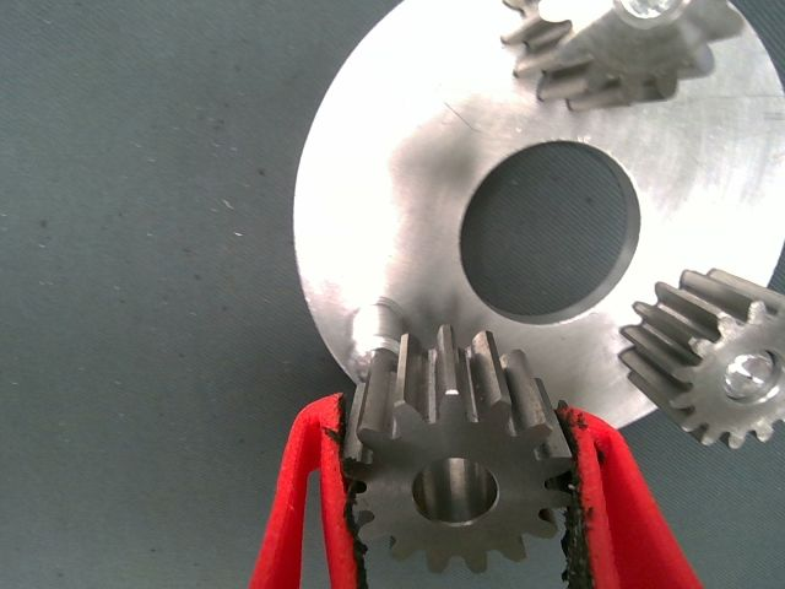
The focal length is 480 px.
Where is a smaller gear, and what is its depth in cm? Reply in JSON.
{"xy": [704, 356], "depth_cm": 11.7}
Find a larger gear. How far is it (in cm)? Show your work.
Position in the image: (456, 447)
Endpoints: (347, 469), (561, 431)
Apparent span = √((561 - 347)² + (469 - 431)²) = 217 px
Physical span ≈ 3.8 cm
Distance from the camera = focal length × physical span / apparent span = 480 × 3.8 / 217 = 8.4 cm
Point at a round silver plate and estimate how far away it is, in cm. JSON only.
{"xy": [426, 109], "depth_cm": 12.0}
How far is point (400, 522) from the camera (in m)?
0.085
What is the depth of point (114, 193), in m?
0.126
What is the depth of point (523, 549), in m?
0.088
